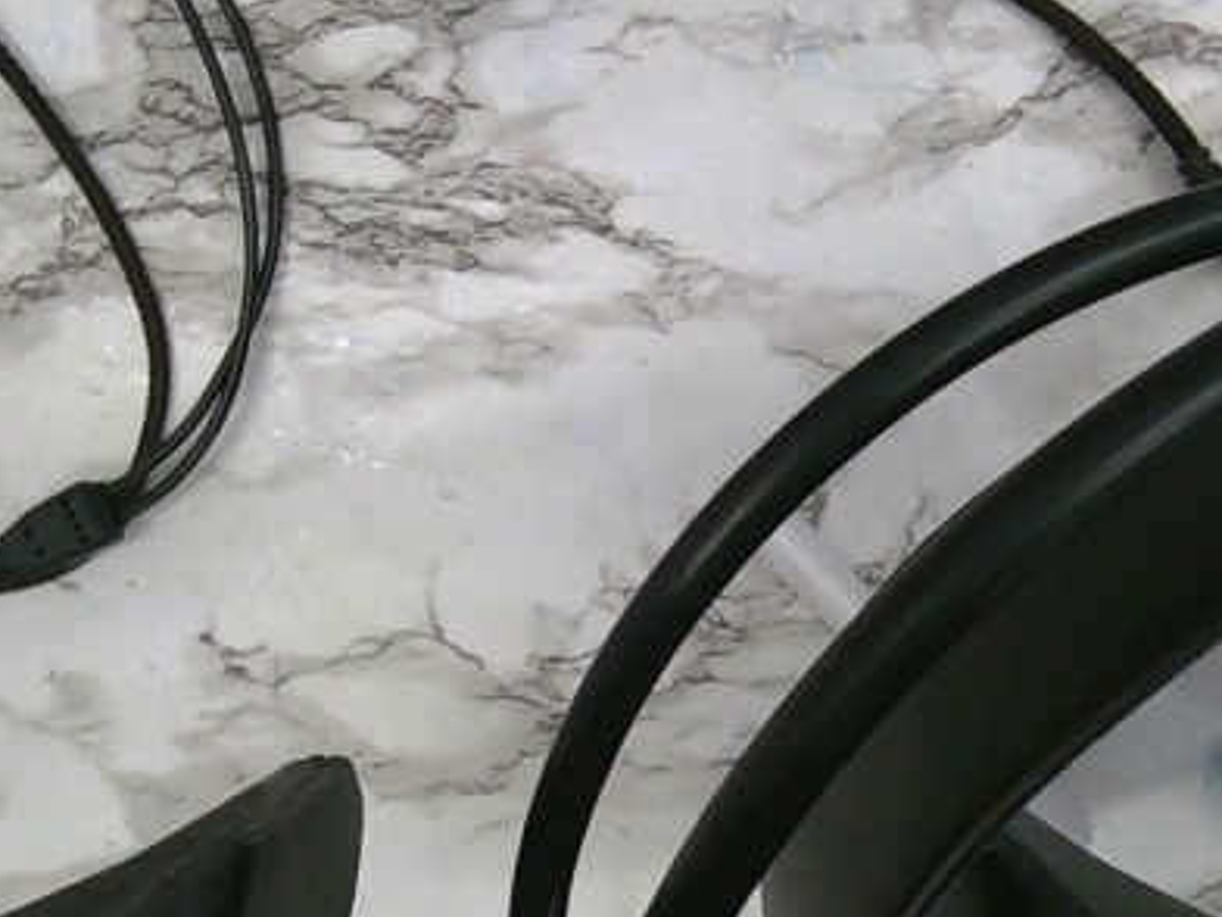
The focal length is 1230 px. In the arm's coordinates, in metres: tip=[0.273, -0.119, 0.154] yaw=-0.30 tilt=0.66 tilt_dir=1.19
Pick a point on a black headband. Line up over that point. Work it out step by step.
Black headband: at (986, 497)
Spot straight below the gripper: (628, 790)
Gap right in the image ≈ 0.025 m
Gap up in the image ≈ 0.041 m
Image right, in the arm's axes = (cos(yaw), sin(yaw)) = (cos(-0.30), sin(-0.30)) = (0.955, -0.296)
Image up, in the arm's axes = (-sin(yaw), cos(yaw)) = (0.296, 0.955)
Move = gap right × image right + gap up × image up = 0.025 × (0.955, -0.296) + 0.041 × (0.296, 0.955) = (0.036, 0.032) m
New position = tip + move = (0.273, -0.119) + (0.036, 0.032) = (0.309, -0.087) m
Distance to move = √(0.036² + 0.032²) = 0.048 m
Lined up already (within 0.02 m)? 0.048 ≥ 0.02, so no
